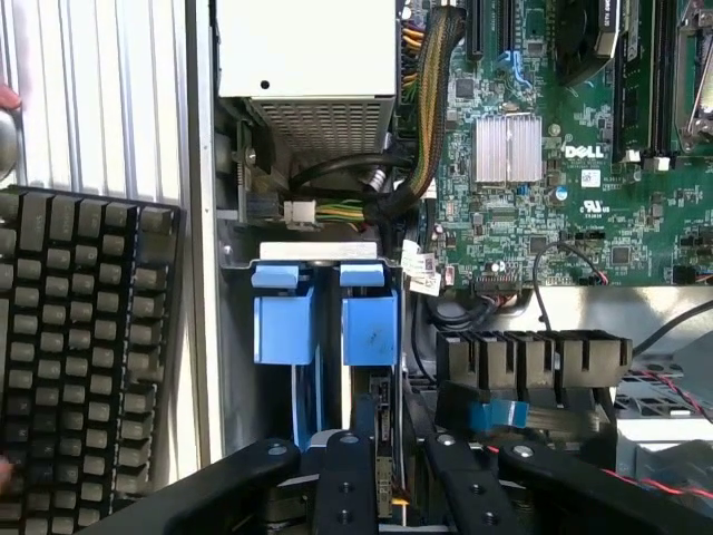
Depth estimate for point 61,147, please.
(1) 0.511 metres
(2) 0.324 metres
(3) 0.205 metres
2

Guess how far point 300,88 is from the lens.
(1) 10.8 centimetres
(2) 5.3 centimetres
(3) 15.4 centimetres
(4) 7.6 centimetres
3

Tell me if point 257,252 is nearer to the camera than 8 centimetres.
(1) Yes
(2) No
2

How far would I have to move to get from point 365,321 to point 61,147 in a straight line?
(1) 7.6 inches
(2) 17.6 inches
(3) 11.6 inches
3

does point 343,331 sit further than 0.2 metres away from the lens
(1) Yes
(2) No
2

